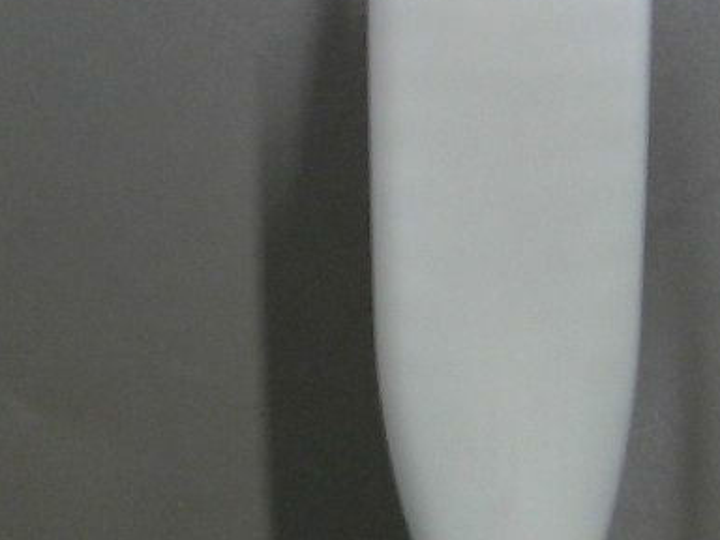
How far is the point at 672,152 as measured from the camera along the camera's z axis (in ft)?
0.70

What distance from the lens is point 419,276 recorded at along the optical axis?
121 millimetres

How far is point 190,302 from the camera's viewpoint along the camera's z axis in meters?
0.23

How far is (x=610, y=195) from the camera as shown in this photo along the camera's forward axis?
0.12 meters

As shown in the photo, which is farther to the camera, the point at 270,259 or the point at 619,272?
the point at 270,259

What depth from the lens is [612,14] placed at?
0.12m

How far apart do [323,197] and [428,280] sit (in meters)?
0.10

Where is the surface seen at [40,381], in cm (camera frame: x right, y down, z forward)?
(-8.2, 2.8, 23.2)

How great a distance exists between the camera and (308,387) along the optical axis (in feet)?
0.74

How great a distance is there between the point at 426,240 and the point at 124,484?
14.4cm

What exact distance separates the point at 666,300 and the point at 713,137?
0.141 ft

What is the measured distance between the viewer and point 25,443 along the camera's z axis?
0.23m

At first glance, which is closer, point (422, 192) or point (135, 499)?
point (422, 192)

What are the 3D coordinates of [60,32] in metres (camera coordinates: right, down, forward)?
(-0.076, -0.061, 0.223)

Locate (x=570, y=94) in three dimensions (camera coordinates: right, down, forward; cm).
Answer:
(2.9, -2.4, 11.6)

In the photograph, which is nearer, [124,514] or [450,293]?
[450,293]

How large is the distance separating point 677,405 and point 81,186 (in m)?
0.16

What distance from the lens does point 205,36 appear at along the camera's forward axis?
0.722 ft

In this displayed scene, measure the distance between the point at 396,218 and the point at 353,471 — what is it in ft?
0.40

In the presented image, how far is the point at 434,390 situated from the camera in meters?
0.12

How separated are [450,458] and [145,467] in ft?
0.43
